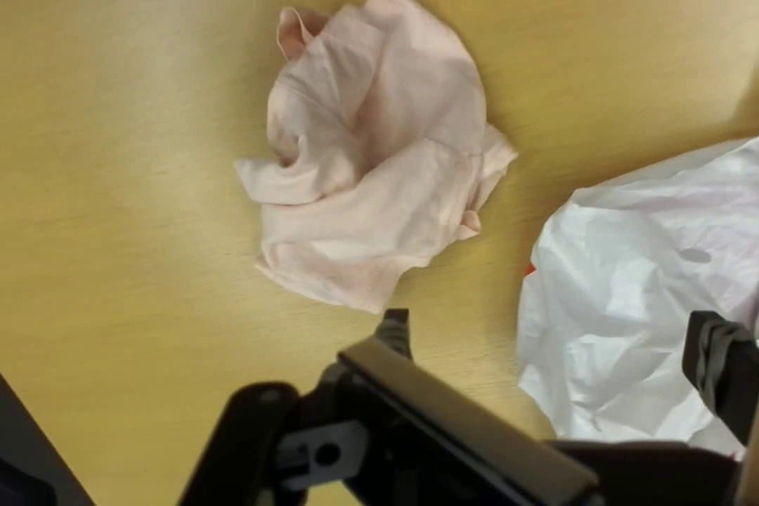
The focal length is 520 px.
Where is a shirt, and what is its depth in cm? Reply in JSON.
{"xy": [379, 154], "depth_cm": 41.9}
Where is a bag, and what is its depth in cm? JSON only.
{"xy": [618, 301], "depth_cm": 39.5}
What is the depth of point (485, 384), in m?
0.519
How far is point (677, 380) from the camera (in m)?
0.383
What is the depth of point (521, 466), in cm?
7.7
